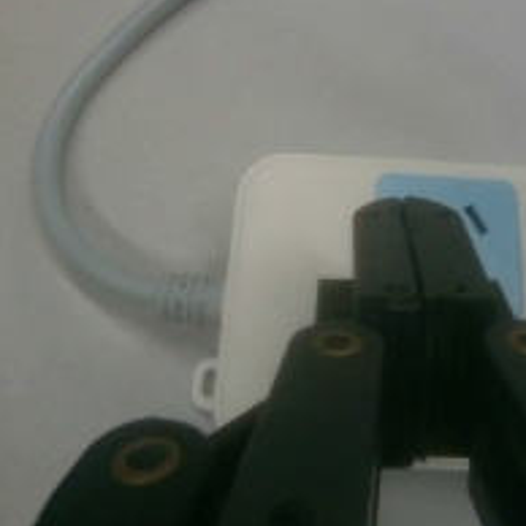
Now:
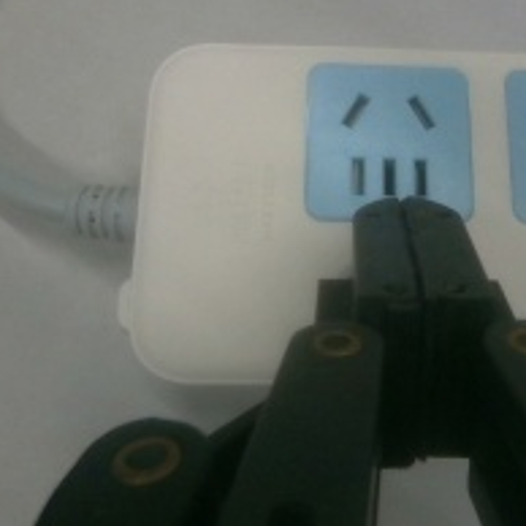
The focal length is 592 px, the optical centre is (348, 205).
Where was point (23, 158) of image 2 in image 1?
[110, 245]
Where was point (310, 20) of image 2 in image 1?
[368, 128]
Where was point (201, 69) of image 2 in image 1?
[283, 175]
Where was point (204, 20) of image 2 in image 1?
[275, 125]
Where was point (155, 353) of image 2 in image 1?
hidden
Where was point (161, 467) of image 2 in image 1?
on the gripper
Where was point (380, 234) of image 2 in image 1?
on the gripper
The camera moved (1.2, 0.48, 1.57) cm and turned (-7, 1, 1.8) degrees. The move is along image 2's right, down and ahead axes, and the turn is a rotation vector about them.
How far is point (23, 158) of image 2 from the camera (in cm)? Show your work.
Same point in image 1: (110, 245)
Lens distortion: small
With the camera's turn undone = (110, 245) rotated by (7, -1, -1.8) degrees = (99, 180)
Parallax in x = 99 - 23 = 76 px
Pixels from centre = 99 - 348 = -249 px
Depth = (focal length * move right - pixels from centre * move ahead) / parallax = (592 * 1.2 - (-249) * 1.57) / 76 = (710.4 - (-390.93)) / 76 = 1101.33 / 76 = 14.5 cm
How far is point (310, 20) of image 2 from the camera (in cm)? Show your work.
Same point in image 1: (368, 128)
Lens distortion: small
With the camera's turn undone = (368, 128) rotated by (7, -1, -1.8) degrees = (354, 52)
Parallax in x = 354 - 310 = 44 px
Pixels from centre = 354 - 348 = 6 px
Depth = (focal length * move right - pixels from centre * move ahead) / parallax = (592 * 1.2 - 6 * 1.57) / 44 = (710.4 - 9.42) / 44 = 700.98 / 44 = 15.9 cm
